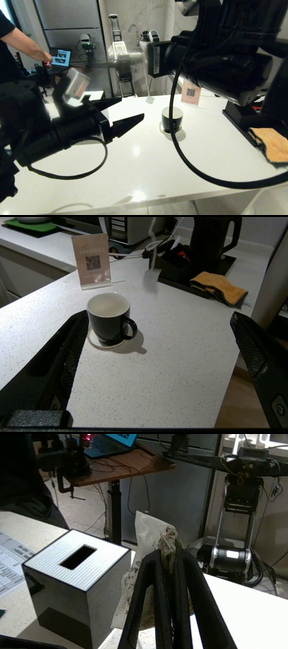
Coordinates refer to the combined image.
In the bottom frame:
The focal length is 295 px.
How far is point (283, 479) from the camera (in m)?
1.460
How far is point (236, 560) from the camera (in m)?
1.345
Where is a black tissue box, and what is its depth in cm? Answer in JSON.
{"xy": [76, 587], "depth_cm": 44.9}
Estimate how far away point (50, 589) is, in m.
0.486
